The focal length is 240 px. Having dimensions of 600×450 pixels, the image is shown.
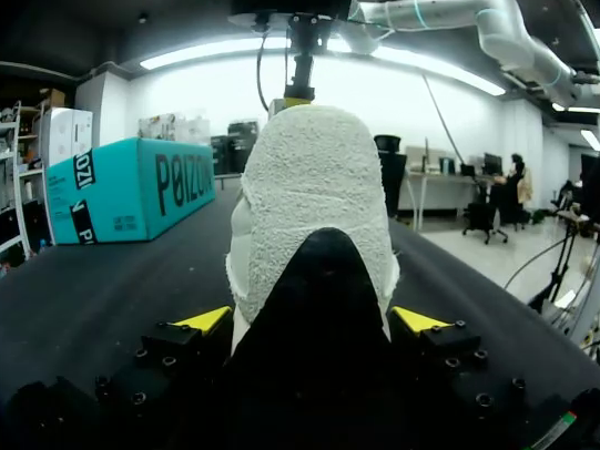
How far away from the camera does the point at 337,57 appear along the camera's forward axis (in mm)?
2709

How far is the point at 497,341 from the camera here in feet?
0.32

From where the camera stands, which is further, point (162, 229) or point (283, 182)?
point (162, 229)

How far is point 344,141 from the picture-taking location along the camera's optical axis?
0.10 metres

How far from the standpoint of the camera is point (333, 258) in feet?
0.27

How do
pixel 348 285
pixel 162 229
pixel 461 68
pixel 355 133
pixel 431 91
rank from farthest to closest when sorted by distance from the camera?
pixel 431 91 > pixel 461 68 > pixel 162 229 > pixel 355 133 > pixel 348 285

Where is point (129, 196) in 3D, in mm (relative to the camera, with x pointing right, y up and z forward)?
(-256, 42, 280)

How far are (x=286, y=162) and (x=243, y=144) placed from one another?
275.9 centimetres

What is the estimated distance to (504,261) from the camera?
1716 mm

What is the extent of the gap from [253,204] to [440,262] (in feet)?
0.72

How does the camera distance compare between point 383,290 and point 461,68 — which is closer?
point 383,290

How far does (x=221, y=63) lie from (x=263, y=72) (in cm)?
66.4

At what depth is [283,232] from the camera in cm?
9.3

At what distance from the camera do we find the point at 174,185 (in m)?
0.40

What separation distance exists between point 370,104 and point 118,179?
3.38m

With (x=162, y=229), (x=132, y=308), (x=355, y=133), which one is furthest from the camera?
(x=162, y=229)

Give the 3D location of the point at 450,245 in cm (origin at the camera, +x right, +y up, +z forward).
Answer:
(166.6, -22.7, 220.5)

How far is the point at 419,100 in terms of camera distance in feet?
9.57

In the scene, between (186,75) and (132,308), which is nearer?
(132,308)

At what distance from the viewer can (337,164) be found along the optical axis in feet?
0.32

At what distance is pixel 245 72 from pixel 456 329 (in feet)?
11.51

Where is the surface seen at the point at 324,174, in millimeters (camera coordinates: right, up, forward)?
(10, 21, 97)

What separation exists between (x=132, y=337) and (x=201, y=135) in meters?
2.99
